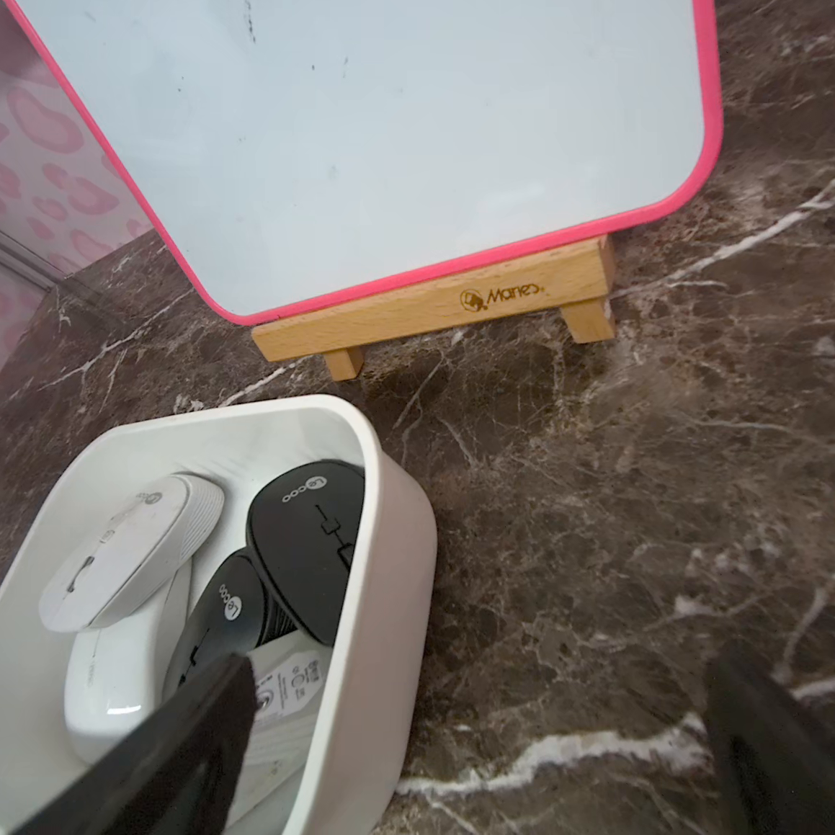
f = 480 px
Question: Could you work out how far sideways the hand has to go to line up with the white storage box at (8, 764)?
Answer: Left: 21.4 centimeters.

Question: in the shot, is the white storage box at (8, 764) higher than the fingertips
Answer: No.

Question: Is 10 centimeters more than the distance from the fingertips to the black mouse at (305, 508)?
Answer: No.

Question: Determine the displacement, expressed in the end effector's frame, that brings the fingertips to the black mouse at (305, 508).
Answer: Left: 7.3 centimeters, down: 4.4 centimeters, forward: 10.6 centimeters.

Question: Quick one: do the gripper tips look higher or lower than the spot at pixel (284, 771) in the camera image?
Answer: Higher.

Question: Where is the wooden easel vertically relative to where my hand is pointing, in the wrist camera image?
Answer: Up: 4.5 centimeters.

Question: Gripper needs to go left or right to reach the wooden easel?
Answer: Right.

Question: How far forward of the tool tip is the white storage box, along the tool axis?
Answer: 6.5 centimeters.

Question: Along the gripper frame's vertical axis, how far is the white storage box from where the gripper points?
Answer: Down: 14.9 centimeters.

